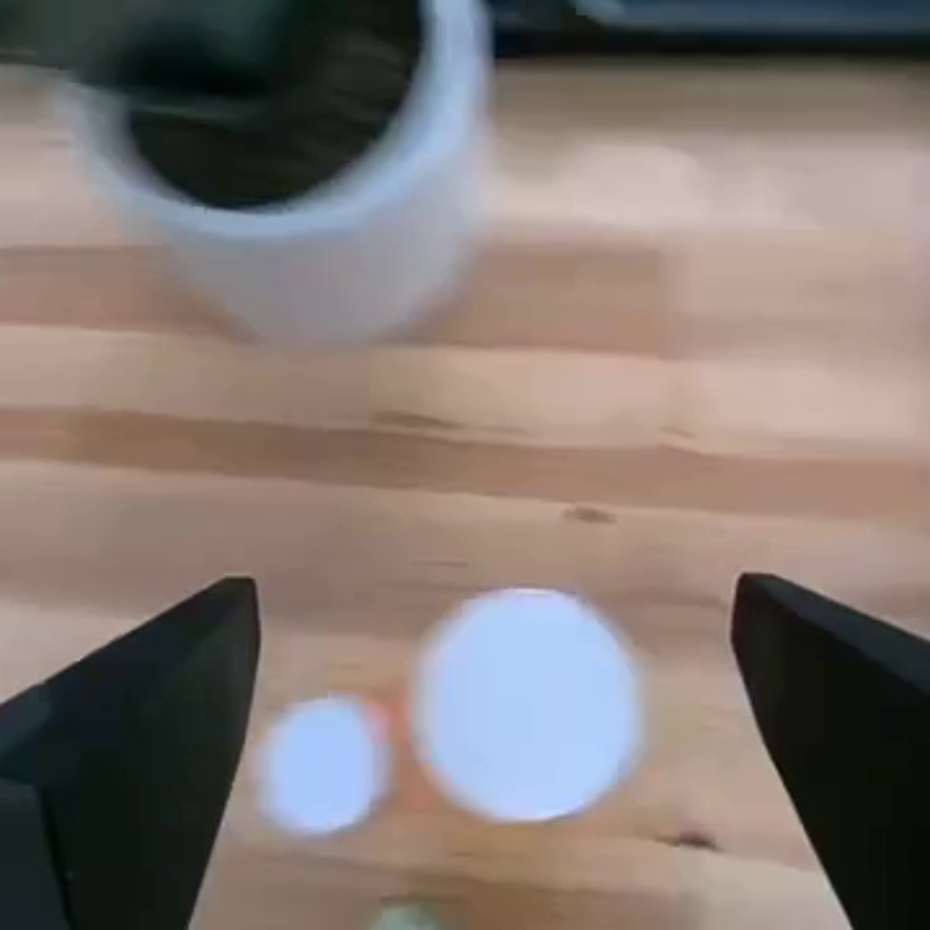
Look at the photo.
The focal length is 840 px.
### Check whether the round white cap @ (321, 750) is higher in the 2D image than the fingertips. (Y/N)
N

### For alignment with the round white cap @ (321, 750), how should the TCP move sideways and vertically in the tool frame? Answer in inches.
left 1.3 in; down 2.7 in

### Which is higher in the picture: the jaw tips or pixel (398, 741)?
the jaw tips

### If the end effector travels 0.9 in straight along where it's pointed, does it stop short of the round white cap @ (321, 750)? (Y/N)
Y

